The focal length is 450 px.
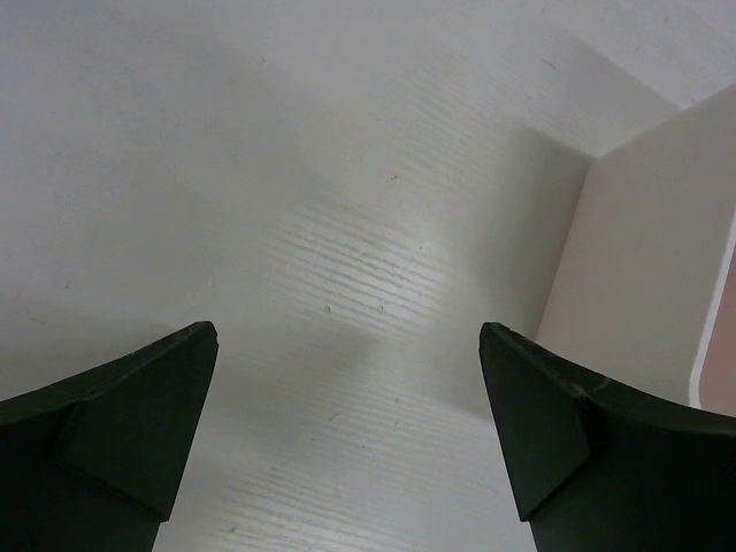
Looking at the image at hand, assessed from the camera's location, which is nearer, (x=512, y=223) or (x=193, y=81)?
(x=193, y=81)

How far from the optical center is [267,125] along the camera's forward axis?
19.0 cm

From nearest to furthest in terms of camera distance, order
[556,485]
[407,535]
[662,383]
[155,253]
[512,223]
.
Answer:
[556,485]
[662,383]
[155,253]
[407,535]
[512,223]

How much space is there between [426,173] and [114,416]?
16.6 cm

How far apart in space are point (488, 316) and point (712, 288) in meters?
0.10

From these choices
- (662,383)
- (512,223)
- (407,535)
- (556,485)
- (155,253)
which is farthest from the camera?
(512,223)

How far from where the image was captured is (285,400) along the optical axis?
18.5 centimetres

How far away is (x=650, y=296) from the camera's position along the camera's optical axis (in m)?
0.17

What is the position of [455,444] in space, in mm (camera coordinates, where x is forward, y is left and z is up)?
(210, -40, -76)

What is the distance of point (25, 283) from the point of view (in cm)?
15.8

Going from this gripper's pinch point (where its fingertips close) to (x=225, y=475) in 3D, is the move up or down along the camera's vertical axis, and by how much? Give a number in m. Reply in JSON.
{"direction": "down", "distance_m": 0.060}

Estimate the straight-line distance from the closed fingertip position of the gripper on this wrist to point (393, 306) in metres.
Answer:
0.06

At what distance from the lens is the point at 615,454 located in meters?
0.07

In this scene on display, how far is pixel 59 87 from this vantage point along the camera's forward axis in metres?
0.17

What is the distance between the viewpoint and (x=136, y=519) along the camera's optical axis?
0.10 metres

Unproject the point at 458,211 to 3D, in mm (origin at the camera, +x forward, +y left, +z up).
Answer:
(217, -42, 34)

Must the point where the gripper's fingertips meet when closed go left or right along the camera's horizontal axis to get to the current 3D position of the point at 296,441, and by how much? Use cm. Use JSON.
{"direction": "left", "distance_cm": 2.5}

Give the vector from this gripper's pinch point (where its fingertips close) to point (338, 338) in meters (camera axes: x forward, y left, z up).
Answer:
(0.045, 0.008, -0.008)

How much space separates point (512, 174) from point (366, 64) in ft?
0.29

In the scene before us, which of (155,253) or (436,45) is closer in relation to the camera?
(155,253)

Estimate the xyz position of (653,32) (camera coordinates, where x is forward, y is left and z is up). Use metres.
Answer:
(0.269, -0.171, 0.151)

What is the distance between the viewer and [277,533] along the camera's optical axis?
0.18 m

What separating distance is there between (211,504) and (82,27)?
0.19 m

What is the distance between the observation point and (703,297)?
14.3cm

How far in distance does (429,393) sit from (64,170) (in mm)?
173

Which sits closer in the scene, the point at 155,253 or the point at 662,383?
the point at 662,383

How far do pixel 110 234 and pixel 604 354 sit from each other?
0.642ft
